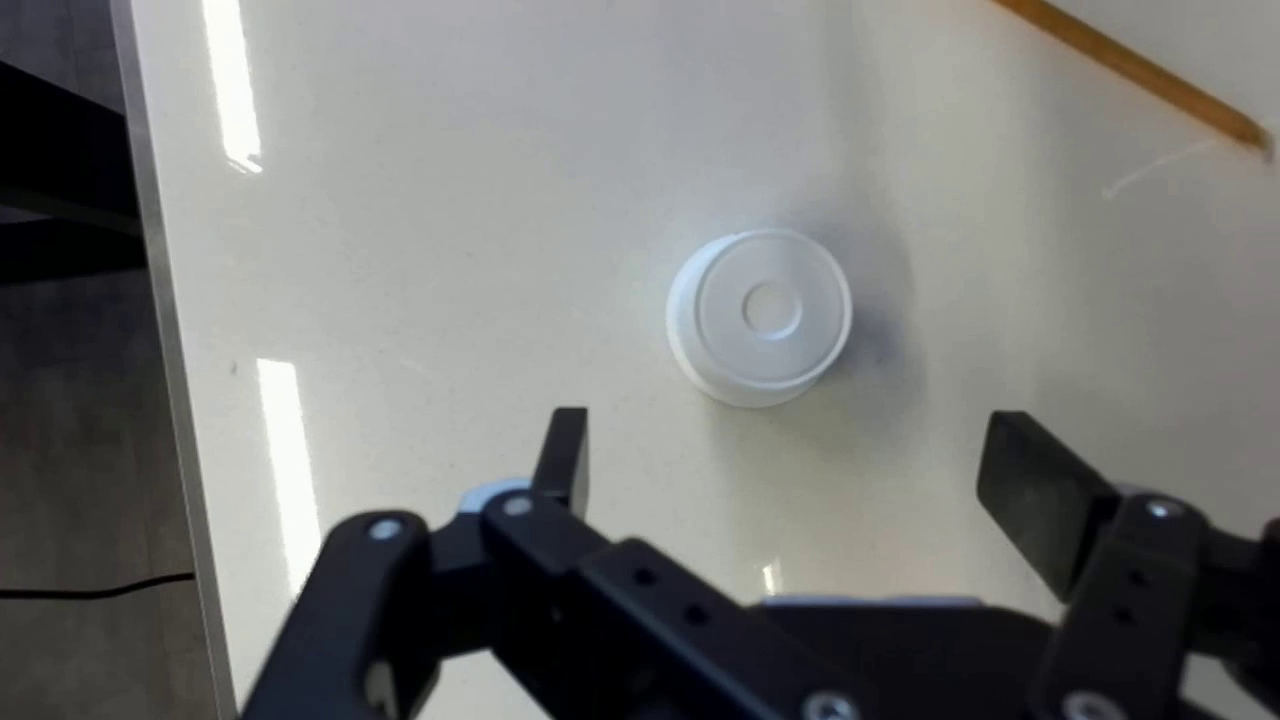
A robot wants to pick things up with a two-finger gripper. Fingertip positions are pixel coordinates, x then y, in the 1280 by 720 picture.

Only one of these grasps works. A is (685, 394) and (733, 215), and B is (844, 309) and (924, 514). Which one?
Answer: A

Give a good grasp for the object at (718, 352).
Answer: [[723, 209], [787, 420]]

